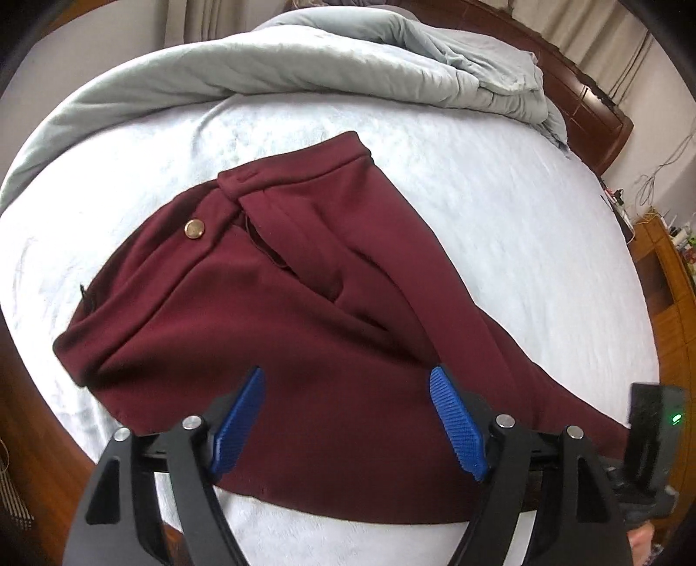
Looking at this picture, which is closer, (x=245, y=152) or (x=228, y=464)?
(x=228, y=464)

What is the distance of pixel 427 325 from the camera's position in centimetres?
19.6

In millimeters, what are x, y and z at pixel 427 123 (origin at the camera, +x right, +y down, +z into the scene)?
(189, -394, 500)

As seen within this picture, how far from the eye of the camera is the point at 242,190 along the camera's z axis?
207 millimetres

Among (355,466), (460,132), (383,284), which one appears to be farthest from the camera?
(460,132)

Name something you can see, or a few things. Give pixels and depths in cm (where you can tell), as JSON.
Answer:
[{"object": "dark wooden headboard", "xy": [583, 109]}, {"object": "white fleecy bed sheet", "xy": [522, 227], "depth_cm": 41.3}, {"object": "orange-brown wooden cabinet", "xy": [670, 279]}, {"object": "round brass button", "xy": [195, 227], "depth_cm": 19.3}, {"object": "pale grey duvet", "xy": [305, 61]}, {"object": "maroon knit pants", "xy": [305, 314], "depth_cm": 19.1}]

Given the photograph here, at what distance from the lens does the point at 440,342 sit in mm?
192

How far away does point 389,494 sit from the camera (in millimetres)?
156

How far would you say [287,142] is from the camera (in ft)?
1.072

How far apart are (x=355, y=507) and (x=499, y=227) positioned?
1.428 feet

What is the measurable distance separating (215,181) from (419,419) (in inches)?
10.78

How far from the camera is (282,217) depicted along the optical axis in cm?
20.2

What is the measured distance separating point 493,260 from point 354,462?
12.55 inches

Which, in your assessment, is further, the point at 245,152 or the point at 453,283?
the point at 245,152

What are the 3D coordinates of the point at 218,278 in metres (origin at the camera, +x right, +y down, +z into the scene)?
(-0.094, -0.013, 0.182)

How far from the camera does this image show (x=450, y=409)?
90 millimetres

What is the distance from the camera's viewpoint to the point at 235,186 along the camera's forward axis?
20.8cm

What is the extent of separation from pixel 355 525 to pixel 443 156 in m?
0.561
